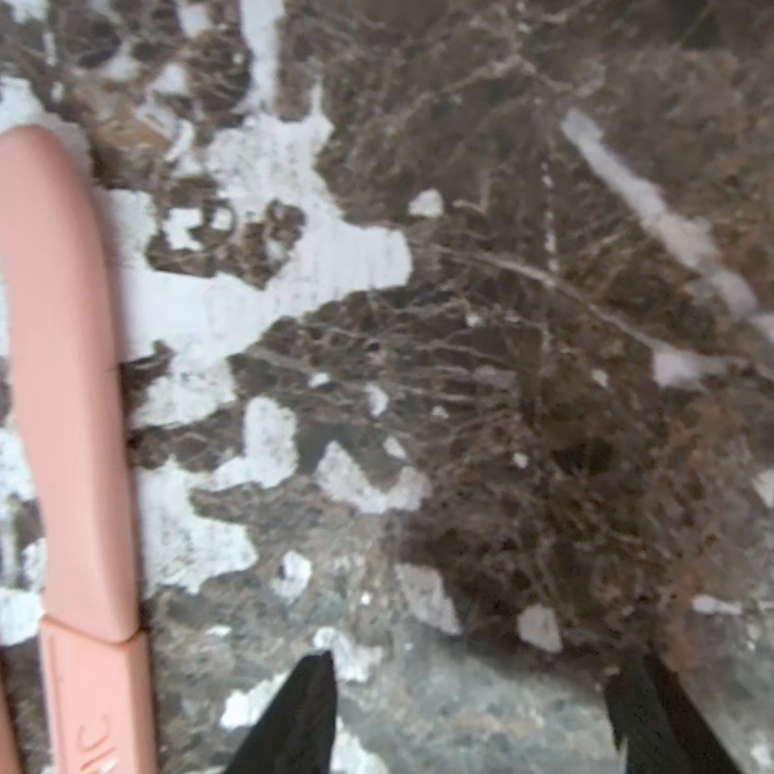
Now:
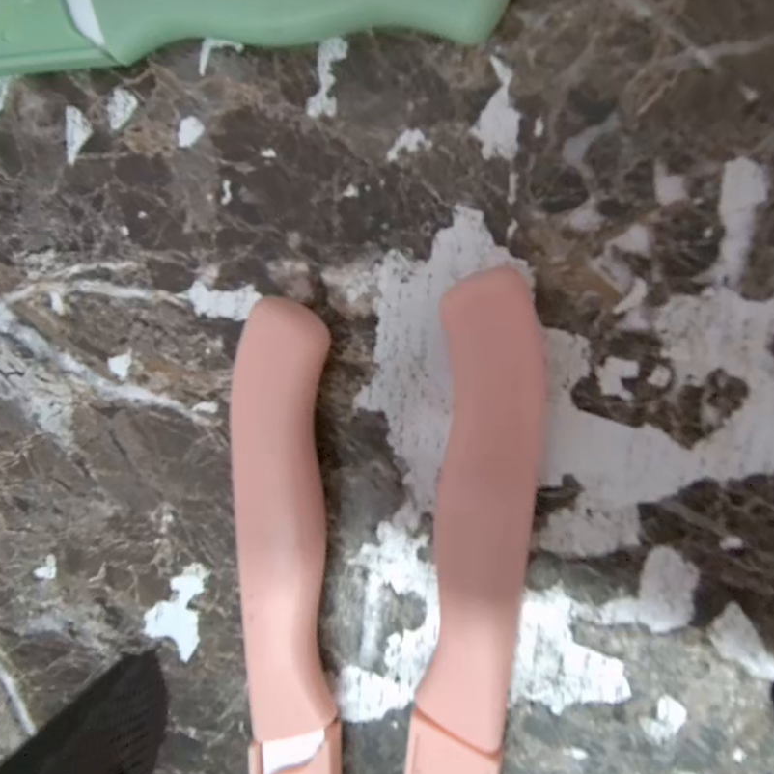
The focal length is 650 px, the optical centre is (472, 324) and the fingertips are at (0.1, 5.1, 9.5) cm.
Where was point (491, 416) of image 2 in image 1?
[39, 289]
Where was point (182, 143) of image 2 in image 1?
out of view
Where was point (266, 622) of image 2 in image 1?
out of view
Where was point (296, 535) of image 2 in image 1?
out of view
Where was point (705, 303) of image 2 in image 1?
[249, 134]
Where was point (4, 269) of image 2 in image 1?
out of view
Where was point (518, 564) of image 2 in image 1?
[113, 444]
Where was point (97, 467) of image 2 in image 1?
out of view
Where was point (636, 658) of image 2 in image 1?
[255, 519]
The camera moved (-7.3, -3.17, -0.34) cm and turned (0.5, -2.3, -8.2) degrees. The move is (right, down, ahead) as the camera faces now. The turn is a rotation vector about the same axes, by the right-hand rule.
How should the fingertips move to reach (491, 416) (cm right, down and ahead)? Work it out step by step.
Match in image 1: (39, 289)
Lens distortion: small
Corrected for the turn = (39, 289) rotated by (-0.5, 2.3, 8.2) degrees = (85, 238)
Parallax in x = 85 - 491 = -406 px
Pixels from centre = 85 - 472 = -387 px
Depth = (focal length · move right - pixels from centre · move ahead) / parallax = (650 · (-7.3) - (-387) · (-0.34)) / (-406) = (-4745 - 131.58) / (-406) = -4876.58 / (-406) = 12.0 cm
Right of the camera = (x - centre x) · depth / focal length = (491 - 472) · 12.0 / 650 = 0.4 cm
Down from the camera = (y - centre y) · depth / focal length = (416 - 324) · 12.0 / 650 = 1.7 cm
Offset = (right, down, depth) - fingertips = (0.4, 1.7, 12.0) - (0.1, 5.1, 9.5) = (0.3, -3.4, 2.5) cm
Is that point where the fingertips would close? no
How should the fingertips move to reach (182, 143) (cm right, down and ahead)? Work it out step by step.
Match in image 1: out of view, so can't triangulate
Depth ≈ 14.0 cm
Right of the camera ≈ -6.2 cm
Down from the camera ≈ -3.7 cm
Offset = (right, down, depth) - fingertips = (-6.2, -3.7, 14.0) - (0.1, 5.1, 9.5) = (-6.3, -8.8, 4.5) cm
Is that point where the fingertips would close? no
